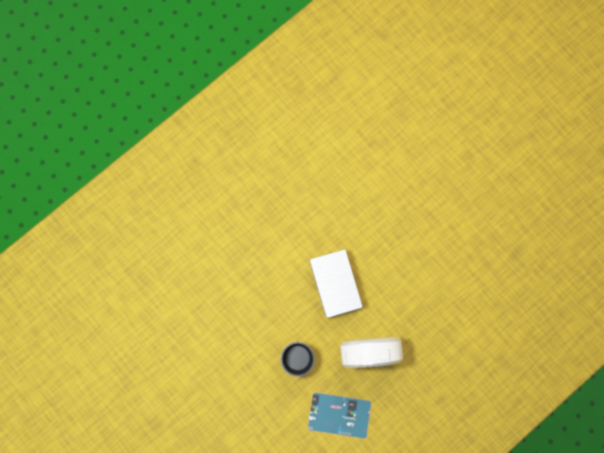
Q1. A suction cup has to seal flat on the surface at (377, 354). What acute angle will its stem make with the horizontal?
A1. 86°

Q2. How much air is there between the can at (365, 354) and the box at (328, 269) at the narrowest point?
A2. 3.9 centimeters

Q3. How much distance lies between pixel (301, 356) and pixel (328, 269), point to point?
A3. 13.5 centimeters

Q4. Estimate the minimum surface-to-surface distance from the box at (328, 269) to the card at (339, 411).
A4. 10.9 centimeters

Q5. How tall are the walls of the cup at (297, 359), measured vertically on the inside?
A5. 3.6 centimeters

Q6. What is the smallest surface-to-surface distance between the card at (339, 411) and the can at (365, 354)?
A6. 4.9 centimeters

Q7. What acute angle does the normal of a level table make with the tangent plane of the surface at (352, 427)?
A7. 90°

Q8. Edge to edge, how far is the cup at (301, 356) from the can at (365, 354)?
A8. 3.8 centimeters

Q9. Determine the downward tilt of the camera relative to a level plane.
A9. 82°

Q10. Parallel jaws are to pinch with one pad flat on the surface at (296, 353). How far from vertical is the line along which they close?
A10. 1°

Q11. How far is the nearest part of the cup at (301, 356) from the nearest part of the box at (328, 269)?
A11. 4.8 centimeters

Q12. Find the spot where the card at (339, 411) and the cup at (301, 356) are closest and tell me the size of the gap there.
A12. 3.6 centimeters

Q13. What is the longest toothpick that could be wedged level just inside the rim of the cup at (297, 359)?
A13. 4.5 centimeters

